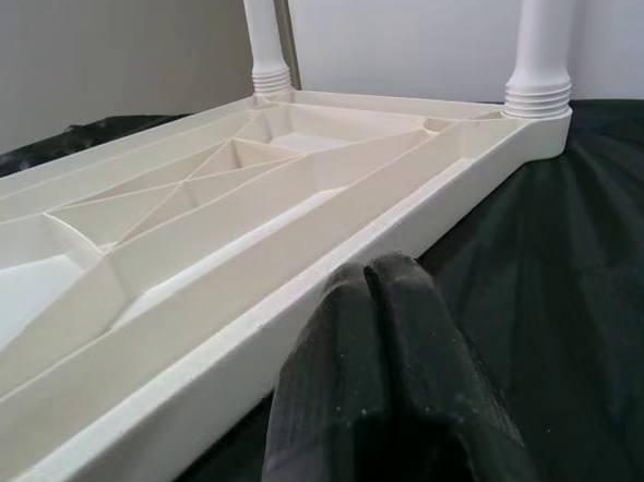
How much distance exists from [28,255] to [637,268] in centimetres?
33.5

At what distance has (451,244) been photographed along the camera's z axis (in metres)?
0.240

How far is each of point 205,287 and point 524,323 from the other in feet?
0.432

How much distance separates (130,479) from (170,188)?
0.692ft

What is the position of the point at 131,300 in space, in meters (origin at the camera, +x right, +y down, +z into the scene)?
(-0.092, 0.029, 0.214)

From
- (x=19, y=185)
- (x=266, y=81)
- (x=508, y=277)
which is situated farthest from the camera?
(x=266, y=81)

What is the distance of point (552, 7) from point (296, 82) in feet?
1.183

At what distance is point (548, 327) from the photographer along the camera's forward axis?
0.179m

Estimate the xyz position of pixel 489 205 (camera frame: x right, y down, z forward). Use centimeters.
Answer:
(10.7, -2.3, 27.7)

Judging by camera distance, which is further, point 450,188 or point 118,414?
point 450,188

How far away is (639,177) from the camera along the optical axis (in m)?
0.281

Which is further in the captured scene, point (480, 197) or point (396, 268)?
point (480, 197)

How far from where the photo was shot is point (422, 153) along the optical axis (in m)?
0.281

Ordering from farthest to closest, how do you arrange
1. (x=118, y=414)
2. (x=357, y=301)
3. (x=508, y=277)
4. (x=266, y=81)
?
1. (x=266, y=81)
2. (x=508, y=277)
3. (x=118, y=414)
4. (x=357, y=301)

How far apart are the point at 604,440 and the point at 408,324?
11.4 centimetres

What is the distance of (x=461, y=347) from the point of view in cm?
6.2

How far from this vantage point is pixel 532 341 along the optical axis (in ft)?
0.570

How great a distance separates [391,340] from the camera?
0.211ft

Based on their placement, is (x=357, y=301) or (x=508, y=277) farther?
(x=508, y=277)

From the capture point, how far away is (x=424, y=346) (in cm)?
6.2

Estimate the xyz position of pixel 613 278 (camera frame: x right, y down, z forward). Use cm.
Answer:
(13.4, 1.7, 19.9)

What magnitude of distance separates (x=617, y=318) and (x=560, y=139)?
0.193 m

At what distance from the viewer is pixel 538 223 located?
0.247 m
